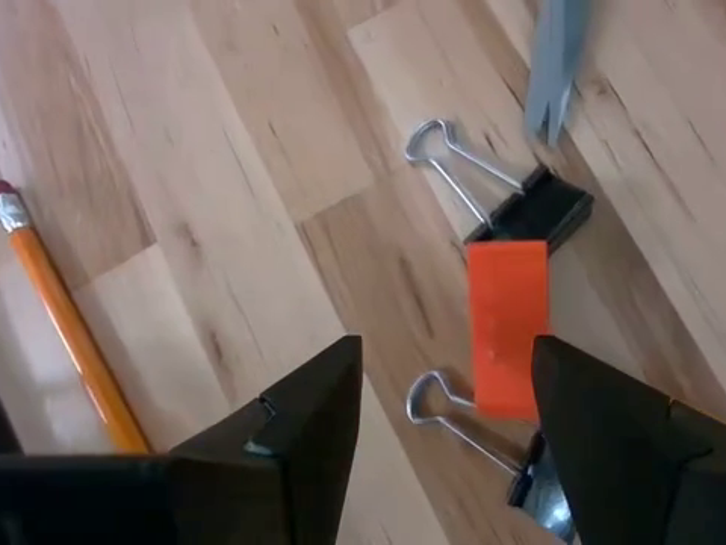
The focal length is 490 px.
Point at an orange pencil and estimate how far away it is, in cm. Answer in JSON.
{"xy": [8, 205], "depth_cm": 16.7}
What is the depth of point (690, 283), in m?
0.141
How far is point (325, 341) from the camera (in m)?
0.153
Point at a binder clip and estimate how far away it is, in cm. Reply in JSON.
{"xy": [546, 209], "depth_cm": 13.9}
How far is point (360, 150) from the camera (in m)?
0.157
